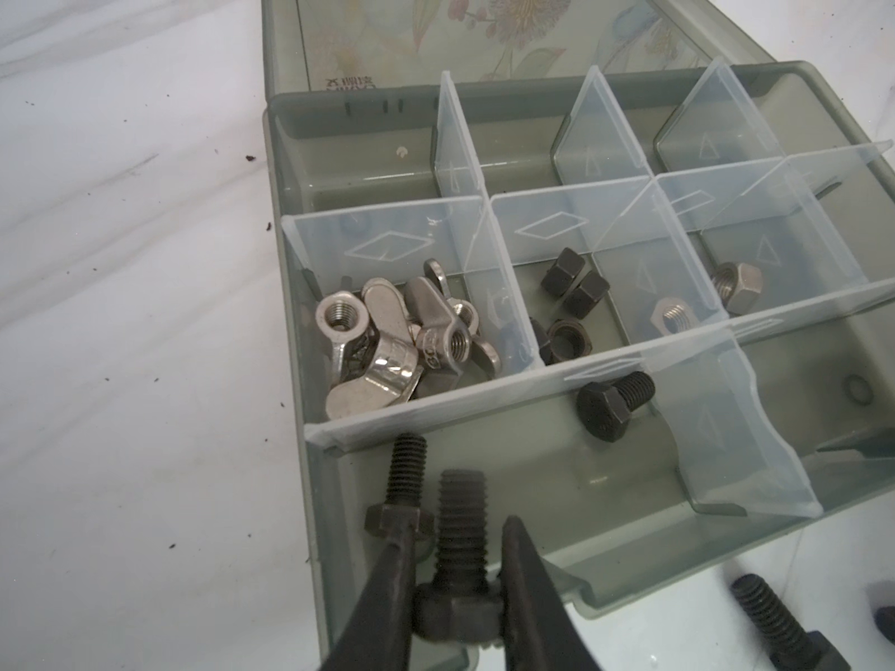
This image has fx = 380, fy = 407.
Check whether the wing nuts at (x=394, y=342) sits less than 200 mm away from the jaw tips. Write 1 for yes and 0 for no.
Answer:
1
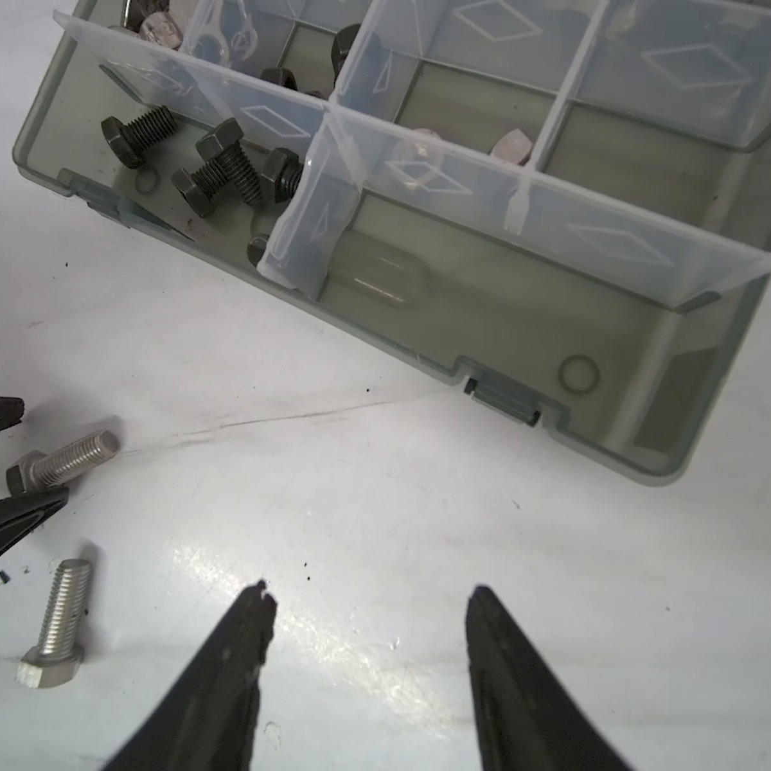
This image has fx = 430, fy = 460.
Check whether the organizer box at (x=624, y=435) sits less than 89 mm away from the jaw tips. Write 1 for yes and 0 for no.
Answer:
0
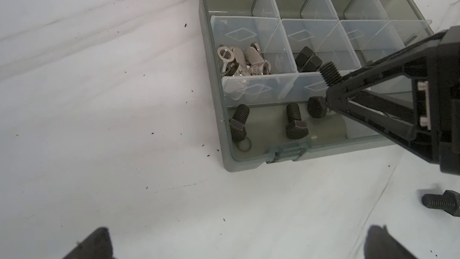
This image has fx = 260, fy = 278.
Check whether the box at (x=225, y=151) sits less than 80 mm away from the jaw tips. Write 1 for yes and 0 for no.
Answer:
0
